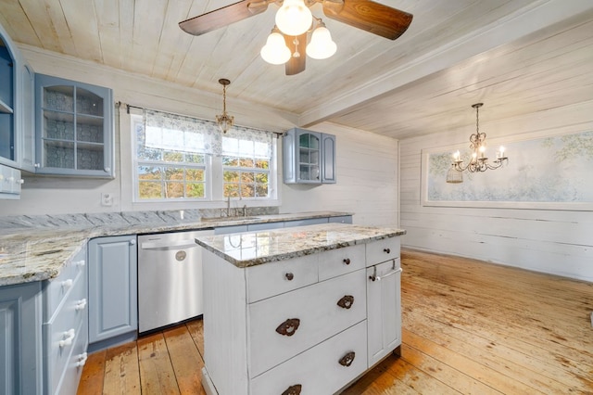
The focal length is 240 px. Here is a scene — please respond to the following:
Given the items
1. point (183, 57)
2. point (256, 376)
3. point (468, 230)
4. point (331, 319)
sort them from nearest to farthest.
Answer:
point (256, 376)
point (331, 319)
point (183, 57)
point (468, 230)

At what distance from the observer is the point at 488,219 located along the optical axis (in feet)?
14.0

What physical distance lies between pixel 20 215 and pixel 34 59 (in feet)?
4.54

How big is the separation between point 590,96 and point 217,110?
489cm

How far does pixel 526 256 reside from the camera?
12.6 feet

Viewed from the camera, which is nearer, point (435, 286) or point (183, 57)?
point (183, 57)

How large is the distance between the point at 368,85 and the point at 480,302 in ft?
8.94

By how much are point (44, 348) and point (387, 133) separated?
5243 mm

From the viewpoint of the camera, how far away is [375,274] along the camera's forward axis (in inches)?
62.2

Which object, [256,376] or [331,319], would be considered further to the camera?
[331,319]

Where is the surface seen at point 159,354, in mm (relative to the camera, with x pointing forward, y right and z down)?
(1863, -1046, 1202)

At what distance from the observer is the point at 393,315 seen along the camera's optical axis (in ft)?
5.64

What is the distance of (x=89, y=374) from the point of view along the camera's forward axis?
1.66 metres

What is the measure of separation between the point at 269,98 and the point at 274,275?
2.76 m

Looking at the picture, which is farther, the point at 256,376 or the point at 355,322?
the point at 355,322

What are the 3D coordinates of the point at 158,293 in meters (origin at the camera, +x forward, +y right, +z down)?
(2.11, -1.19, 0.83)

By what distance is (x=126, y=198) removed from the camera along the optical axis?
8.28 feet

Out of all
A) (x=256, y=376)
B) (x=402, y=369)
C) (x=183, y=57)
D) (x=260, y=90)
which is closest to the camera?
(x=256, y=376)

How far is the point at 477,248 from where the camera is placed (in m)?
4.39

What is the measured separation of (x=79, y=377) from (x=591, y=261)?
5.70 metres

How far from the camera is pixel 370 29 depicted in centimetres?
135

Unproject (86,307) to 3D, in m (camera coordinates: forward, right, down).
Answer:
(1.79, -1.54, 0.81)

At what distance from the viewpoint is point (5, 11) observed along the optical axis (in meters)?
1.74
